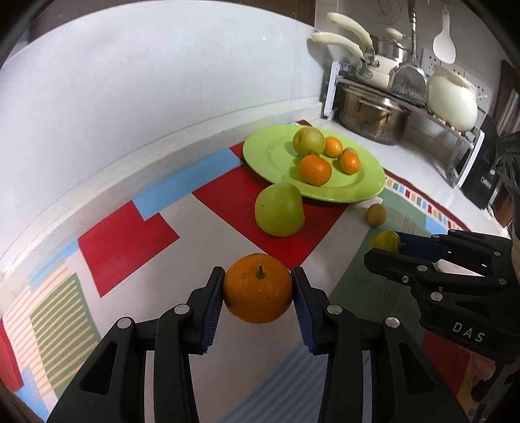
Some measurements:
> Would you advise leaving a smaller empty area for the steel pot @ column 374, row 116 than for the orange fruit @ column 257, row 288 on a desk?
no
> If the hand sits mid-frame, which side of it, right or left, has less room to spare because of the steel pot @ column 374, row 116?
right
